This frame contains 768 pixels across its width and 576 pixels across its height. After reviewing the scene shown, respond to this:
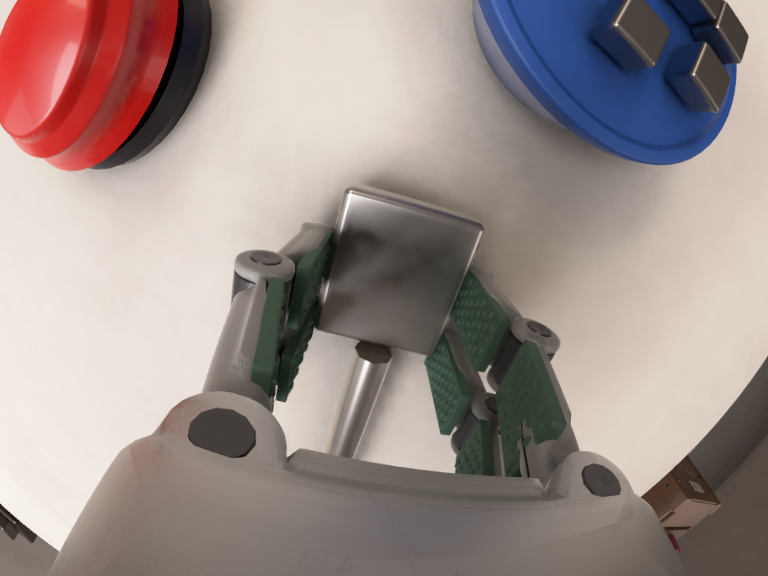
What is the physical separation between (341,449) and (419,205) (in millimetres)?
117

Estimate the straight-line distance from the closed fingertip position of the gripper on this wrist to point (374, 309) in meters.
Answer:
0.006

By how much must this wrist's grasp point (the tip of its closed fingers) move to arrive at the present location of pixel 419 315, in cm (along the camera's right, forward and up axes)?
(1.4, 0.4, 0.2)

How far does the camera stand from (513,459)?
0.215 feet

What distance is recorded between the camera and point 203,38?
0.335ft

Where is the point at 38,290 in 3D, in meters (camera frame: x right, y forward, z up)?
(-0.237, 0.153, -0.002)

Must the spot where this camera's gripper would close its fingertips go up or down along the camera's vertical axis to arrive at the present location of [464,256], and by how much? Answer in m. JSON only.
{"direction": "up", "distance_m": 0.024}

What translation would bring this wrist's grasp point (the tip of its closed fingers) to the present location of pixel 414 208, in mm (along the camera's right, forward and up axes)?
(10, -14, 39)

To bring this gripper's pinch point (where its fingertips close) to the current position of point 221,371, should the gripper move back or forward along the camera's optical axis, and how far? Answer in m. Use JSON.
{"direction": "back", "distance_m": 0.077}

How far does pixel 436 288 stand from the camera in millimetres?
128

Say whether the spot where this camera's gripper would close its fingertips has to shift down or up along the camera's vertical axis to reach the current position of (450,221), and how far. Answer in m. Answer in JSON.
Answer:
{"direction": "up", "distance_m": 0.035}

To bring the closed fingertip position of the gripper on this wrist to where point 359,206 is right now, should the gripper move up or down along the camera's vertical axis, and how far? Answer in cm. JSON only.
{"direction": "up", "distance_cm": 4.0}

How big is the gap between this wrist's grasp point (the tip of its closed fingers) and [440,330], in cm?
2.4

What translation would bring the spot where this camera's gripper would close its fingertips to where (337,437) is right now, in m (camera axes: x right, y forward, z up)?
(-0.022, 0.023, -0.058)

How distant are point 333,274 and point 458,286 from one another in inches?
1.83

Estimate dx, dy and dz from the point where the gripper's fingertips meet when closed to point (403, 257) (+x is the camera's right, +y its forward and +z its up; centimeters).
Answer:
(0.7, -0.6, 2.3)

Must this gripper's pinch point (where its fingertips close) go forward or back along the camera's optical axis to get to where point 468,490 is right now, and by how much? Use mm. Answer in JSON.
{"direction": "back", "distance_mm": 88}

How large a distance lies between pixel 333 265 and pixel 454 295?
0.046 m

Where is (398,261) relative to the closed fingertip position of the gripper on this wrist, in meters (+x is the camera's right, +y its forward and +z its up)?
(0.005, -0.006, 0.022)

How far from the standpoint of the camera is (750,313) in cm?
16.6
